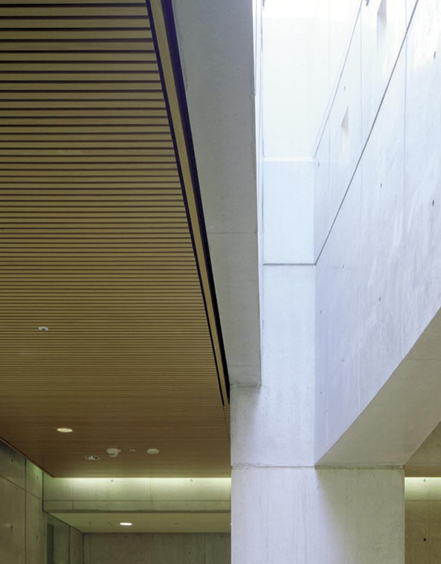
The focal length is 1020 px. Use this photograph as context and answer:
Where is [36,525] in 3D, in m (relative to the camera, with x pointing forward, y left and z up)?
(16.47, 3.04, -3.99)

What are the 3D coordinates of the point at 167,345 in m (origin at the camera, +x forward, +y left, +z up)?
(8.82, 0.46, -0.55)

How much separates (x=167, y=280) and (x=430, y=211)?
7.62 feet

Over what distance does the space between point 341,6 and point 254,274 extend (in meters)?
3.34

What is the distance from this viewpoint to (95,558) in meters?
20.3

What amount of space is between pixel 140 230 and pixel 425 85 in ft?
6.06

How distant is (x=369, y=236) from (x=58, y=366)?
3572 millimetres

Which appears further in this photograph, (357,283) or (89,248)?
(357,283)

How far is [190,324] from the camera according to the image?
817cm

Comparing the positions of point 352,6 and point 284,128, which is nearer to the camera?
point 352,6

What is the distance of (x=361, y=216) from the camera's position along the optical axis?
25.4 feet

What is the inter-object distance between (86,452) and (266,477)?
17.7 ft

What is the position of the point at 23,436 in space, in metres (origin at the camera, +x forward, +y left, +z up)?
(13.56, 2.64, -2.07)

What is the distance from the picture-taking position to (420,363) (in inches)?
238

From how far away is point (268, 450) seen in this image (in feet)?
32.9

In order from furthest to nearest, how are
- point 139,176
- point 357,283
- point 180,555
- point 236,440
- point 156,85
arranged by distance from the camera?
point 180,555, point 236,440, point 357,283, point 139,176, point 156,85

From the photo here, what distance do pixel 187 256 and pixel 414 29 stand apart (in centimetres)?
195

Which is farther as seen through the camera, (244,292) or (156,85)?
(244,292)

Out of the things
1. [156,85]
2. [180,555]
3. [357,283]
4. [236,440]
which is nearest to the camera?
[156,85]

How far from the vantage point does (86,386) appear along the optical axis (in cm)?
1040

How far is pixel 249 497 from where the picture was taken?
991 cm

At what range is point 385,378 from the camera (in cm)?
650

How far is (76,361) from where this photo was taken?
9.37m
